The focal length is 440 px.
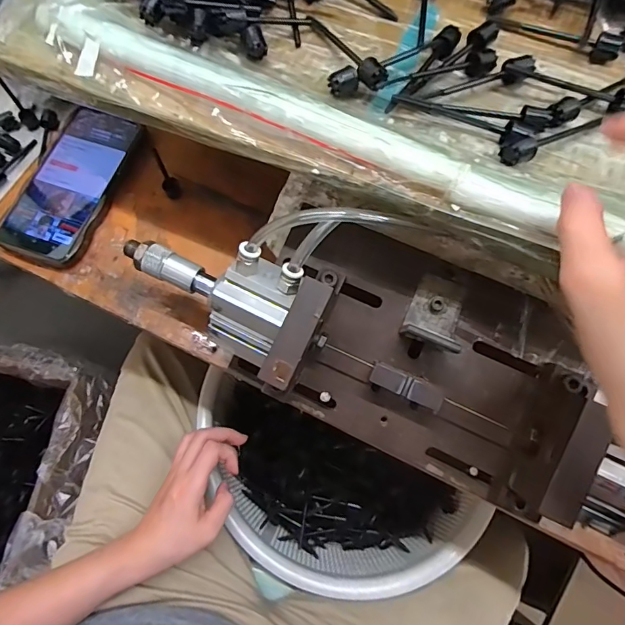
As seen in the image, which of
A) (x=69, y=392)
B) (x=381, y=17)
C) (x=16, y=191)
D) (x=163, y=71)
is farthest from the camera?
(x=69, y=392)

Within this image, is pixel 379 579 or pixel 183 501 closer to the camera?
pixel 183 501

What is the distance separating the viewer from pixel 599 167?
274 millimetres

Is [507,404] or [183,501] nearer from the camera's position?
[507,404]

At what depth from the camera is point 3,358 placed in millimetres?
605

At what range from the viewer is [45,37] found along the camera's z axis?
0.922 ft

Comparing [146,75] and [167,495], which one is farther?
[167,495]

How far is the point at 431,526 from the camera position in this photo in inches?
21.19

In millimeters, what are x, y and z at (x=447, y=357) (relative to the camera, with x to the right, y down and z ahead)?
(97, 32, 325)

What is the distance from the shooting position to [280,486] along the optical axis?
1.685ft

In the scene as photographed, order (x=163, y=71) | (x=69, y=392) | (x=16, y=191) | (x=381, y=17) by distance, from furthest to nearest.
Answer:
1. (x=69, y=392)
2. (x=16, y=191)
3. (x=381, y=17)
4. (x=163, y=71)

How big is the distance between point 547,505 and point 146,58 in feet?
1.19

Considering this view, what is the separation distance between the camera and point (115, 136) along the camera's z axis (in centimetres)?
41.7

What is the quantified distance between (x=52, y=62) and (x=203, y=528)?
1.290ft

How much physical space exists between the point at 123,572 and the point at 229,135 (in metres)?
0.37

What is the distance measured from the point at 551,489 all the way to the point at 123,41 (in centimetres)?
37.8

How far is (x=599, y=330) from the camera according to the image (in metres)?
0.18

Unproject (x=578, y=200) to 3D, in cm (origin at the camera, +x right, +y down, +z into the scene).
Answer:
(12.5, -5.3, 21.2)

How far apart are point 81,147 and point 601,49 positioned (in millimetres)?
433

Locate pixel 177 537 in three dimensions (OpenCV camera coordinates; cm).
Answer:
(-12.1, 20.1, 39.6)

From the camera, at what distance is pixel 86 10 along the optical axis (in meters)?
0.28

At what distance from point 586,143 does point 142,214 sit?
354mm

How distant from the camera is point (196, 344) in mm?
368
